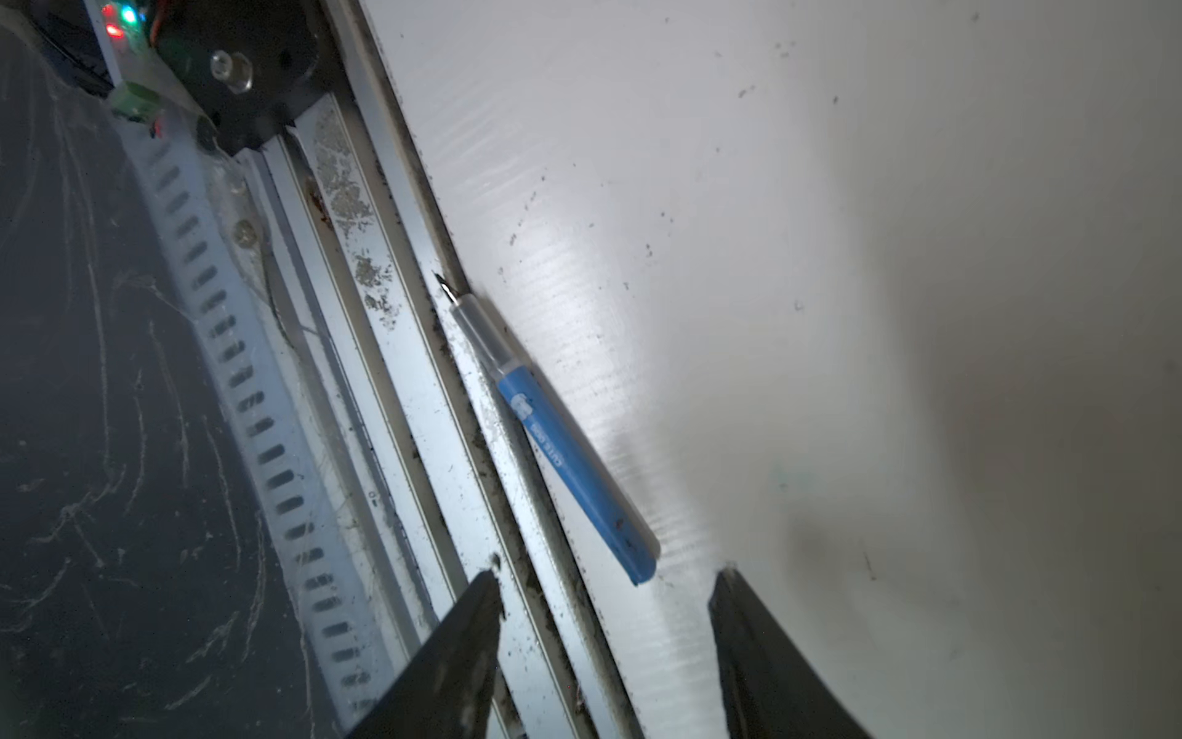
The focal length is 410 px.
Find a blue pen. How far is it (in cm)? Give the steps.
Pixel: (514, 380)
Edge pixels: (458, 297), (652, 575)
Size in the image = √((652 - 458)² + (575 - 297)²) = 339 px
Physical size ≈ 11.1 cm
Distance from the camera = focal length · physical size / size in the image = 410 · 11.1 / 339 = 13.4 cm
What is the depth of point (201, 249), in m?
0.179
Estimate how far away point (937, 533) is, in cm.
12.1
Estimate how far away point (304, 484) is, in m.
0.175
